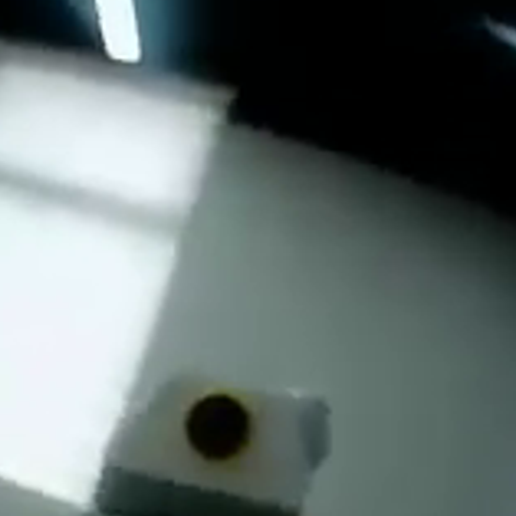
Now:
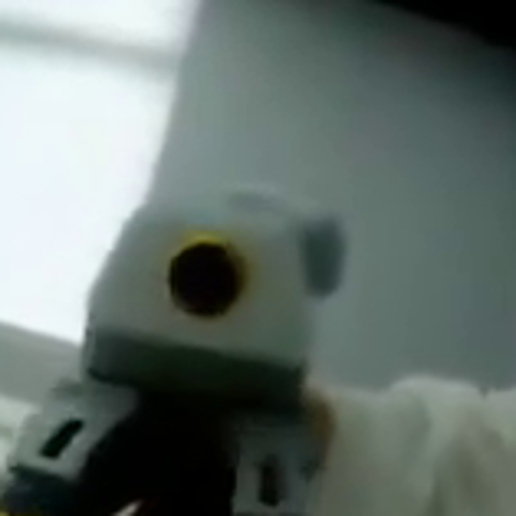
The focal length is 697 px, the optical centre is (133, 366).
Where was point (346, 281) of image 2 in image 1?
[331, 456]
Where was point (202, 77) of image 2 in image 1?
[202, 240]
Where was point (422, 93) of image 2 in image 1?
[416, 263]
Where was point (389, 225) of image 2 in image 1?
[378, 394]
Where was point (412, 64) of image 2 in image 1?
[408, 233]
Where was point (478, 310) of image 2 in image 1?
[463, 479]
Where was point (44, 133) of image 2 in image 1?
[44, 286]
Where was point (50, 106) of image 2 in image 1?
[52, 260]
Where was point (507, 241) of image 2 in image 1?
[495, 410]
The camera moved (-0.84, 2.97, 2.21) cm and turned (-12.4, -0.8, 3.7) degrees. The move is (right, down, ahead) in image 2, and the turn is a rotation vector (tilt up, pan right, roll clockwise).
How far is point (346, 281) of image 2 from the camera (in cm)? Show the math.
Same point in image 1: (331, 456)
Lens distortion: too large to triangulate
Depth ~ 244.4 cm
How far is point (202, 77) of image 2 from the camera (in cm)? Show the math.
Same point in image 1: (202, 240)
Lens distortion: too large to triangulate
Depth ~ 242.9 cm
